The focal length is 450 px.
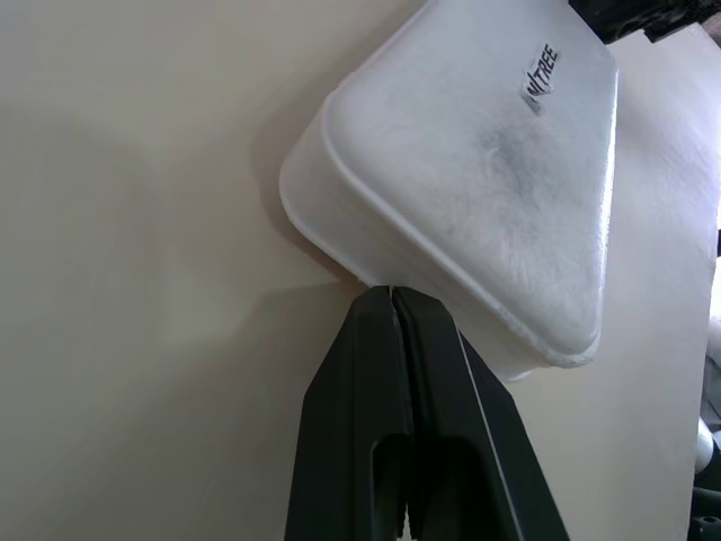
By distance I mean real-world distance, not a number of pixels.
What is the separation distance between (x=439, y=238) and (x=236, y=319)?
0.045 m

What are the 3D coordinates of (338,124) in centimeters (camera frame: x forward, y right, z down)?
(8.8, -0.4, -3.0)

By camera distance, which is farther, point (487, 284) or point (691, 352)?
point (691, 352)

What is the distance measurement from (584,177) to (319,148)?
82 millimetres

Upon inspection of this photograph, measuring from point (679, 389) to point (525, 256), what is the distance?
0.484 feet

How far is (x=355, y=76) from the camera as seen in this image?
0.326ft

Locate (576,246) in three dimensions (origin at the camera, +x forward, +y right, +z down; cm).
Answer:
(11.0, 5.4, -0.7)

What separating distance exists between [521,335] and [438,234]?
0.029 m

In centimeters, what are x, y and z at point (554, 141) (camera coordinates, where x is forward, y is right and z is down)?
(12.7, 5.6, -3.8)

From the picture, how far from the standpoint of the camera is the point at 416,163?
0.092m

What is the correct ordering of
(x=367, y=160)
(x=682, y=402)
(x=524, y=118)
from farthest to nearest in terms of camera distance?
(x=682, y=402) > (x=524, y=118) > (x=367, y=160)

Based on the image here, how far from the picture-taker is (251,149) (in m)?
0.111

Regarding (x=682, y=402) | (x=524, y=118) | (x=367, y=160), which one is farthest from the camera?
(x=682, y=402)

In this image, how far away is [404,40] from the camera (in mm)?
111

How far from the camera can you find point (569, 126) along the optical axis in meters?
0.136

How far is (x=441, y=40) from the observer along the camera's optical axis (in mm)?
119

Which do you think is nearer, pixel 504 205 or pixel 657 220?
pixel 504 205

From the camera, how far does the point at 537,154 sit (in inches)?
4.70

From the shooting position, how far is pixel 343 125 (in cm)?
8.8

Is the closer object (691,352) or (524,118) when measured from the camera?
(524,118)

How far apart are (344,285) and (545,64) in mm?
104

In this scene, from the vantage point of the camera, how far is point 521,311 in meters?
0.093

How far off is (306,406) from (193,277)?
0.043 metres
